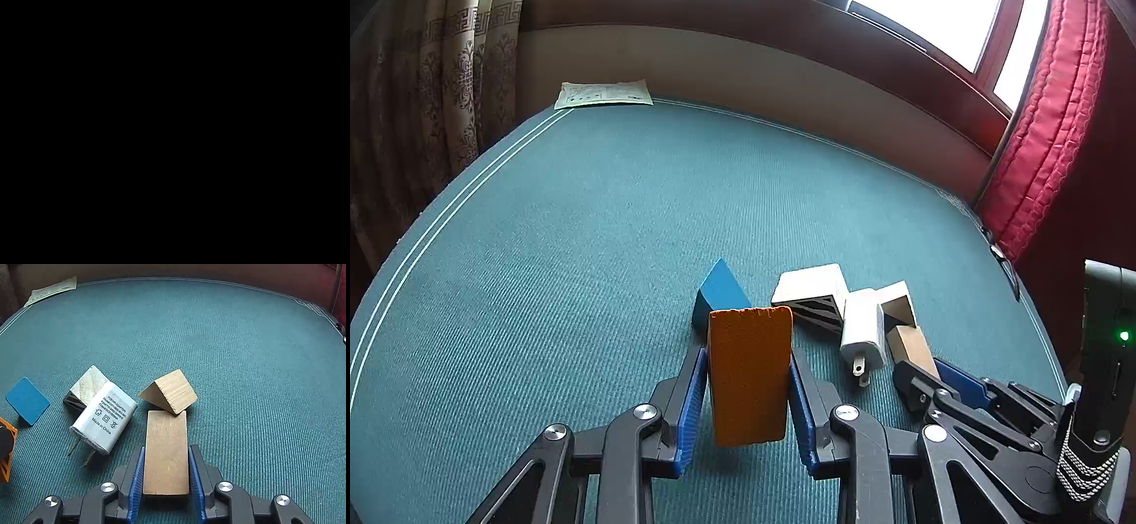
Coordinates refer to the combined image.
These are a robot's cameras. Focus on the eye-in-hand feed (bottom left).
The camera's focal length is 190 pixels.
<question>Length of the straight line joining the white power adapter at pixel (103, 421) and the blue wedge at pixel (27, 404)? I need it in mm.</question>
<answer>Approx. 90 mm.</answer>
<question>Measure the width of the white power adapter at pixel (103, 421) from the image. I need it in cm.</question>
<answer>Approx. 2.9 cm.</answer>
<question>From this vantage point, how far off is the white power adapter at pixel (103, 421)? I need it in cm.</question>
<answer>Approx. 11.9 cm.</answer>
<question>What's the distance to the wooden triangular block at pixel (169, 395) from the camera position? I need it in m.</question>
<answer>Approx. 0.133 m.</answer>
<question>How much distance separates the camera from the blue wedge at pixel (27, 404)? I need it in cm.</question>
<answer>Approx. 14.0 cm.</answer>
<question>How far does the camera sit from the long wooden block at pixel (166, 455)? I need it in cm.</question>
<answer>Approx. 11.3 cm.</answer>
